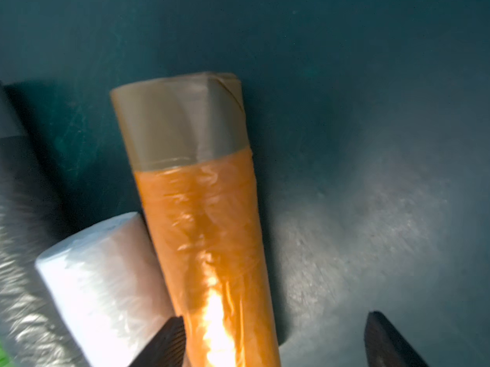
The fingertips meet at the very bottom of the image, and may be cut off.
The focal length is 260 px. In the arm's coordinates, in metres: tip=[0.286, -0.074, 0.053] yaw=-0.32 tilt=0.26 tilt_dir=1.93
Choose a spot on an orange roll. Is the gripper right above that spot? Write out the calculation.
Orange roll: pixel (182, 116)
Where the gripper would land: (287, 267)
Gap right in the picture ~ -0.032 m
Gap up in the picture ~ 0.072 m
Picture right, in the arm's axes = (cos(yaw), sin(yaw)) = (cos(-0.32), sin(-0.32)) = (0.949, -0.315)
Picture up, in the arm's axes = (-sin(yaw), cos(yaw)) = (0.315, 0.949)
Move = gap right * picture right + gap up * picture up = -0.032 * (0.949, -0.315) + 0.072 * (0.315, 0.949) = (-0.008, 0.078) m
New position = tip + move = (0.286, -0.074) + (-0.008, 0.078) = (0.278, 0.004) m
Distance to move = sqrt((-0.008)**2 + 0.078**2) = 0.078 m
Lined up (within 0.02 m)? 0.078 >= 0.02, so no
